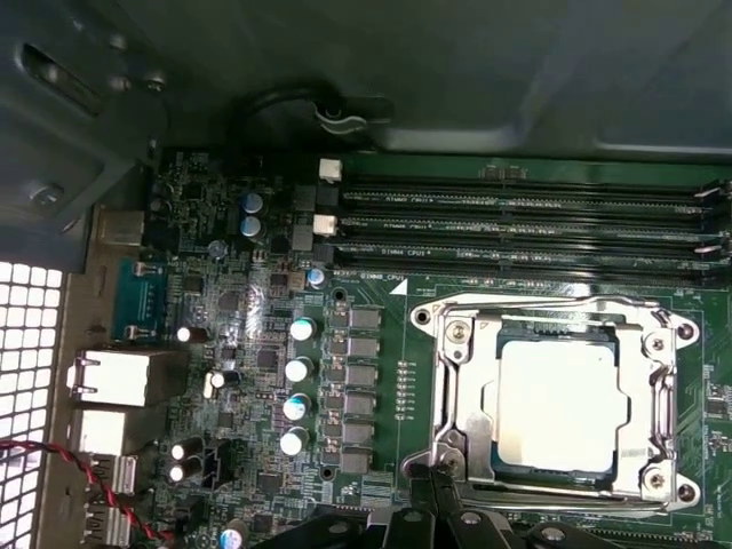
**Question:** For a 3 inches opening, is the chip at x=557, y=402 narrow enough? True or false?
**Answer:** true

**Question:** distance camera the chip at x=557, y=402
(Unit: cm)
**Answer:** 15.6 centimetres

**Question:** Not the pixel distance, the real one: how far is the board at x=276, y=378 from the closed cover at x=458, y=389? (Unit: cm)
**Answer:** 6.8 centimetres

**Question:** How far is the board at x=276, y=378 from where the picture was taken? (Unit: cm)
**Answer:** 17.3 centimetres

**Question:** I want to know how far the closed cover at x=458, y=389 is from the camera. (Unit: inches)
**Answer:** 6.4 inches

